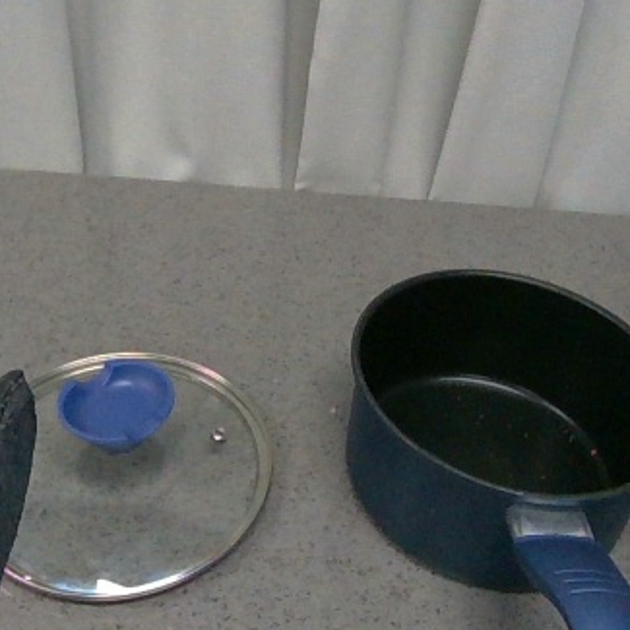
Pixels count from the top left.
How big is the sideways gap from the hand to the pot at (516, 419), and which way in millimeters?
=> right by 137 mm
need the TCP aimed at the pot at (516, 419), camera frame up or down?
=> down
